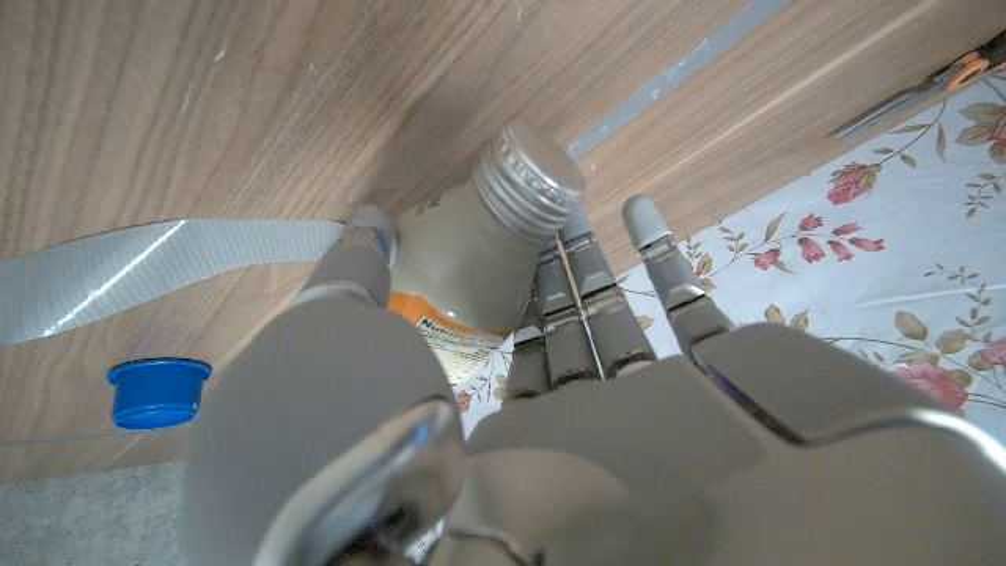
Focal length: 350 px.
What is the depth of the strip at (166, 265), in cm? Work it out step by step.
Physical span ≈ 4.6 cm
Endpoints: (155, 223), (173, 290)
Span in the image = sqrt((173 - 155)^2 + (290 - 223)^2) = 69 px
Depth = focal length * physical span / span in the image = 350 * 4.6 / 69 = 23.3 cm
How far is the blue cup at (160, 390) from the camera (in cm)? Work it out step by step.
Physical span ≈ 7.3 cm
Endpoints: (158, 359), (163, 428)
Span in the image = sqrt((163 - 158)^2 + (428 - 359)^2) = 69 px
Depth = focal length * physical span / span in the image = 350 * 7.3 / 69 = 37.0 cm
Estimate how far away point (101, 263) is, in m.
0.214
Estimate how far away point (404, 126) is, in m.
0.207
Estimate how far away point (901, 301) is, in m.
0.329
